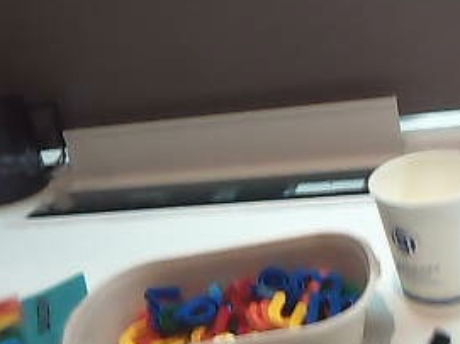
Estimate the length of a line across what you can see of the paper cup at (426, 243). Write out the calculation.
Real size ~ 9.5 cm
Opposite edges: (426, 151), (426, 300)
Size in pixels = 300 - 151 = 149 px
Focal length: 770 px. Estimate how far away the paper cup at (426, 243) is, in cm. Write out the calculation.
Distance from the camera = focal length * real size / size in pixels = 770 * 9.5 / 149 = 49.1 cm
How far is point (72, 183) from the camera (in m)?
0.838
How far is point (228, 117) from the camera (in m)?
0.778
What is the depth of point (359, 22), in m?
0.742
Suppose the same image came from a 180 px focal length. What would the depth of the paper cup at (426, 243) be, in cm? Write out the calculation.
Distance from the camera = focal length * real size / size in pixels = 180 * 9.5 / 149 = 11.5 cm
